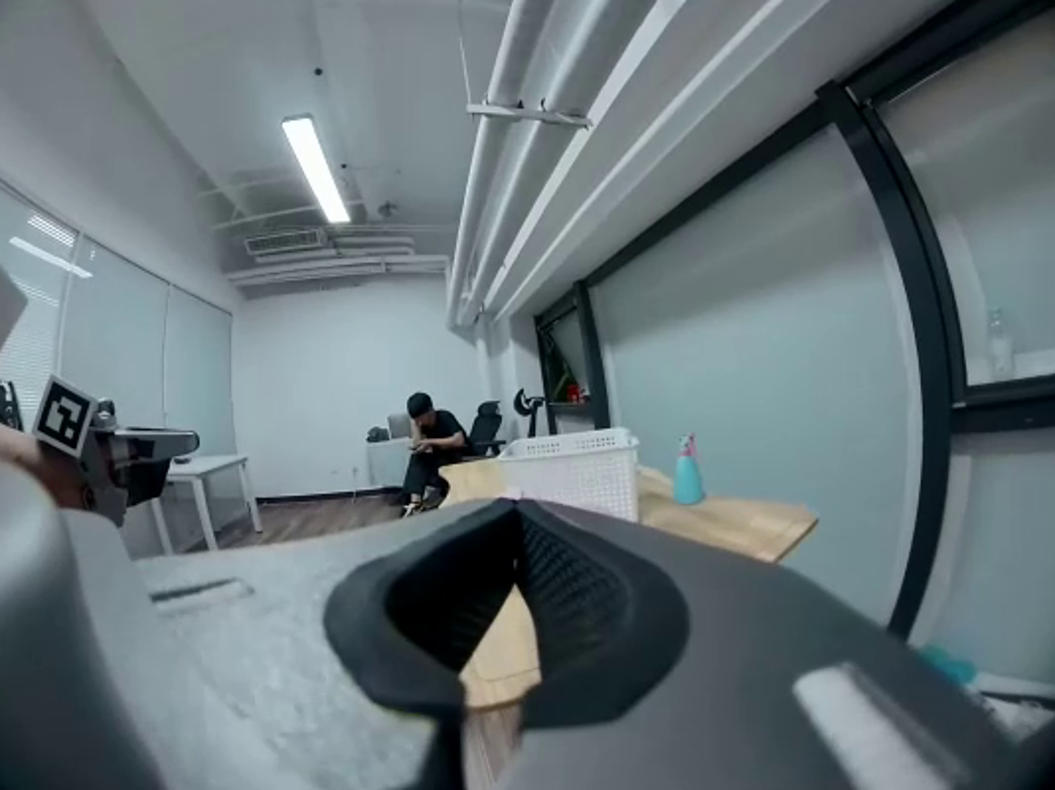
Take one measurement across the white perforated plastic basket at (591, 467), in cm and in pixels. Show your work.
True size ~ 32.6 cm
Opposite edges: (504, 474), (635, 474)
Apparent size = 635 - 504 = 131 px
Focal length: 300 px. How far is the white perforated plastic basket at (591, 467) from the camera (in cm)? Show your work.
Distance = focal length * true size / apparent size = 300 * 32.6 / 131 = 74.7 cm
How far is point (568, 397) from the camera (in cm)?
290.1
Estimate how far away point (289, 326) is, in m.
3.387
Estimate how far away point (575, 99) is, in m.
0.808
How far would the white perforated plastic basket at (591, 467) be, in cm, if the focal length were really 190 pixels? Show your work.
Distance = focal length * true size / apparent size = 190 * 32.6 / 131 = 47.3 cm
